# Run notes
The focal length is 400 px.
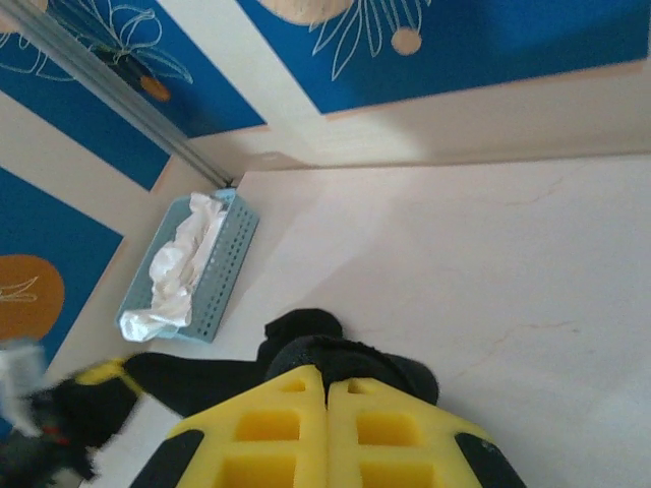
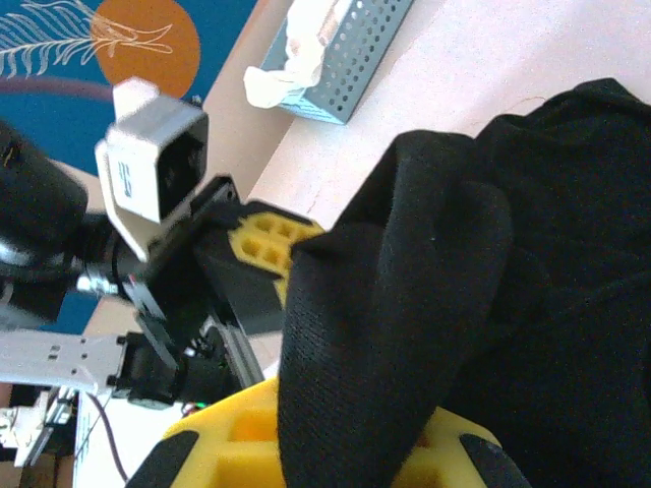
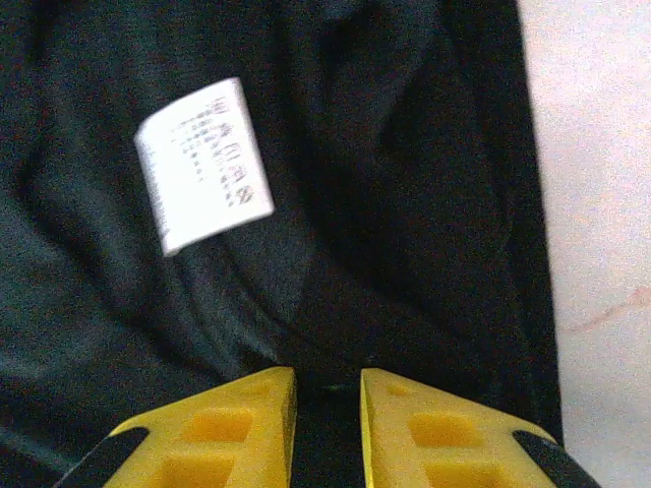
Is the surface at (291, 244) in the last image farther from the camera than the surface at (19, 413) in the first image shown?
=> no
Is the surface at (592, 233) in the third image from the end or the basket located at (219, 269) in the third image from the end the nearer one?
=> the surface at (592, 233) in the third image from the end
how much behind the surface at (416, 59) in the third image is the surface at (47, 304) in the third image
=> roughly 0.9 inches
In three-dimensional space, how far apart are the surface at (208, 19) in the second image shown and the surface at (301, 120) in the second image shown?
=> roughly 8.5 inches
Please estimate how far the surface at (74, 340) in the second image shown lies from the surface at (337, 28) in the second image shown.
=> roughly 19.1 inches
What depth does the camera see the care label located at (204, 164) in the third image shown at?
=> roughly 3.3 inches
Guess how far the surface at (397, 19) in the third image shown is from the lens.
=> roughly 3.4 inches
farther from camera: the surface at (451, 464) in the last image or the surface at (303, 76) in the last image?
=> the surface at (303, 76) in the last image
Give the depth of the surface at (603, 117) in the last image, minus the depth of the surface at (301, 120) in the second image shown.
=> -23.2 inches
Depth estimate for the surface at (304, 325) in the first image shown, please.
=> roughly 22.9 inches
